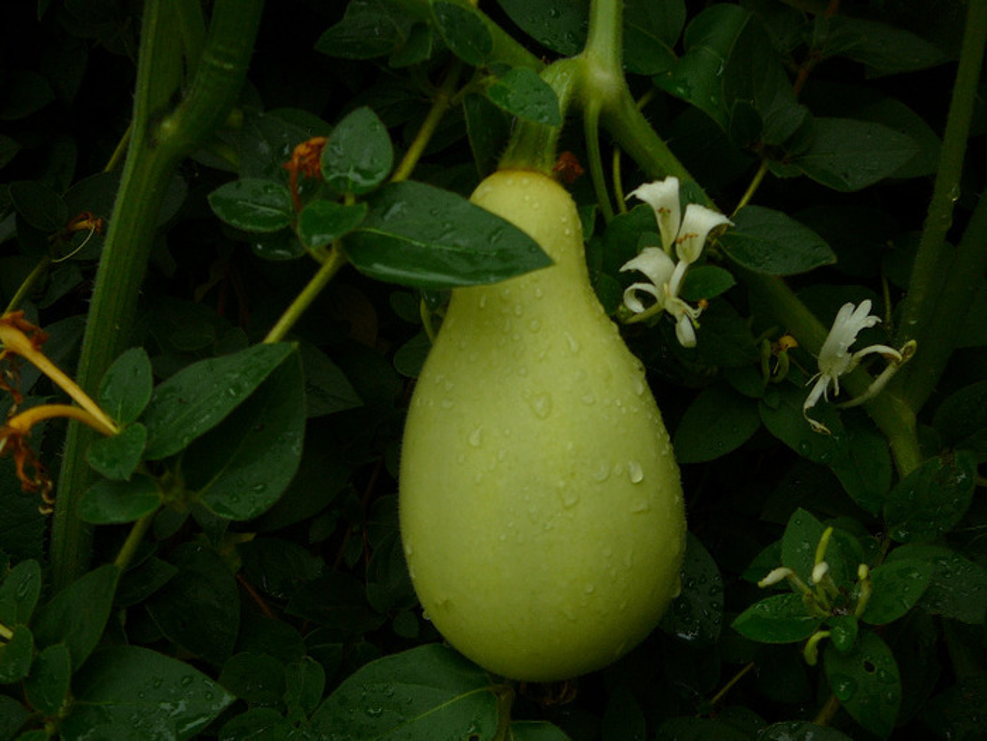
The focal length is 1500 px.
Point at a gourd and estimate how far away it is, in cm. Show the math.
Position in the image: (539, 466)
Endpoints: (522, 174), (552, 678)
Size in pixels = sqrt((552 - 522)**2 + (678 - 174)**2) = 505 px
Real size ~ 15.3 cm
Depth = focal length * real size / size in pixels = 1500 * 15.3 / 505 = 45.4 cm
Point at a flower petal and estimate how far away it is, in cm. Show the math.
Position in the image: (663, 206)
Endpoints: (656, 181), (670, 253)
Size in pixels = sqrt((670 - 656)**2 + (253 - 181)**2) = 73 px
Real size ~ 2.3 cm
Depth = focal length * real size / size in pixels = 1500 * 2.3 / 73 = 47.3 cm
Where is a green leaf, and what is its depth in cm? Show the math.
Position in the image: (437, 240)
Endpoints: (350, 235), (547, 256)
Size in pixels = sqrt((547 - 350)**2 + (256 - 235)**2) = 198 px
Real size ~ 5.6 cm
Depth = focal length * real size / size in pixels = 1500 * 5.6 / 198 = 42.4 cm
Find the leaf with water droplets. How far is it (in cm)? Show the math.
Position in the image: (141, 697)
Endpoints: (74, 699), (231, 696)
Size in pixels = sqrt((231 - 74)**2 + (699 - 696)**2) = 157 px
Real size ~ 4.8 cm
Depth = focal length * real size / size in pixels = 1500 * 4.8 / 157 = 45.9 cm
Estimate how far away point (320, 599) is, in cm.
54.9
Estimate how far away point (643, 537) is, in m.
0.46
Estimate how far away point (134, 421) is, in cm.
44.6
